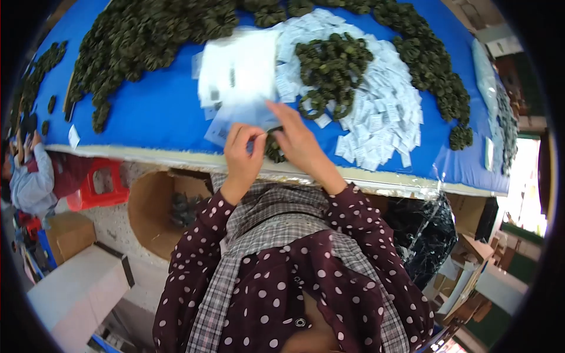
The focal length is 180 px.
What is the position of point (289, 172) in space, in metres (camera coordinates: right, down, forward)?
(0.030, -0.001, 0.415)

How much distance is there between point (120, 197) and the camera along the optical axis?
1026mm

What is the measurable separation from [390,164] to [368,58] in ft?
0.961

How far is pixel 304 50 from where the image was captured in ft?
1.090

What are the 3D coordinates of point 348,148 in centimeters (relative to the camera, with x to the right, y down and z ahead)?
(17.6, -5.9, 41.0)

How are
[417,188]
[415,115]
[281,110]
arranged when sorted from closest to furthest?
[281,110], [415,115], [417,188]

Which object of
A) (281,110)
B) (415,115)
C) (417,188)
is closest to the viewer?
(281,110)

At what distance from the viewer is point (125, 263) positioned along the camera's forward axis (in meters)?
1.023

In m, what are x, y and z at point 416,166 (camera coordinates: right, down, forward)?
(0.434, -0.020, 0.433)

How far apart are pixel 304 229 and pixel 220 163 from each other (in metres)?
0.239

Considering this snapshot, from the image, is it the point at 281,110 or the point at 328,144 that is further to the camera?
the point at 328,144

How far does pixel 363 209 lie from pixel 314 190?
0.655ft

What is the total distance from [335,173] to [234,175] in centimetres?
19.6

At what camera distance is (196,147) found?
398mm

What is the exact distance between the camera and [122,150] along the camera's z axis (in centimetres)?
38.0

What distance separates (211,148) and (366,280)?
40.0 cm

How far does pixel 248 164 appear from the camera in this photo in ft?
1.096

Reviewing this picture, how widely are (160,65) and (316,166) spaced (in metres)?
0.460

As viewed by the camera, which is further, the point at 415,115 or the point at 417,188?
the point at 417,188

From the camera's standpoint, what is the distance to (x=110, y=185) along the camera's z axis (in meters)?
1.020

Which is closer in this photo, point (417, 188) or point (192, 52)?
point (192, 52)

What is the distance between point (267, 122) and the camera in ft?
1.190

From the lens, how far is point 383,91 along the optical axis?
13.77 inches
